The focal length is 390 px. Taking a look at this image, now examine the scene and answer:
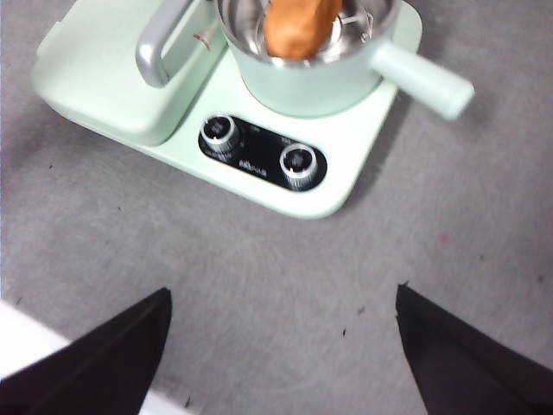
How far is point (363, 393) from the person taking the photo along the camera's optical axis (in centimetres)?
35.1

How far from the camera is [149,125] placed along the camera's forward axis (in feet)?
1.21

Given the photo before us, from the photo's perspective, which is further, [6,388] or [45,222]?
[45,222]

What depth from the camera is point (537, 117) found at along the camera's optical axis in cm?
40.9

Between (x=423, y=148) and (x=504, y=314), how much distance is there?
0.18 meters

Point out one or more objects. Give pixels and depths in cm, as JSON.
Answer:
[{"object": "potato", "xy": [298, 26], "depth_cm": 32.3}, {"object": "steamer", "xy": [311, 73], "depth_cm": 31.5}]

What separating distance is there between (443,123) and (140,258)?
14.05 inches

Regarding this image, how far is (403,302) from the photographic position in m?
0.11

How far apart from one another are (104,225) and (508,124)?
0.45 meters

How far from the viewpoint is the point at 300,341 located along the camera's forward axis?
1.219ft

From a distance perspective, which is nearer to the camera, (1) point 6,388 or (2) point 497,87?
(1) point 6,388

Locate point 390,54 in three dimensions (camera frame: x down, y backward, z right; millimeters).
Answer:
(-123, -317, 87)

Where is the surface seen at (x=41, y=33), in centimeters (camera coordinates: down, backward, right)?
(-23.9, -53.8, -33.4)

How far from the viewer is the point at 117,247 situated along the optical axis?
0.42 meters

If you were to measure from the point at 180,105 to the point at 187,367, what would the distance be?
25.6 centimetres

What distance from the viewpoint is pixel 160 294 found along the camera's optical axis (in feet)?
0.38

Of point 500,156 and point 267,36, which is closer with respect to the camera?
point 267,36

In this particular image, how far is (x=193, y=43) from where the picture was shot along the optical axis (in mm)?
384
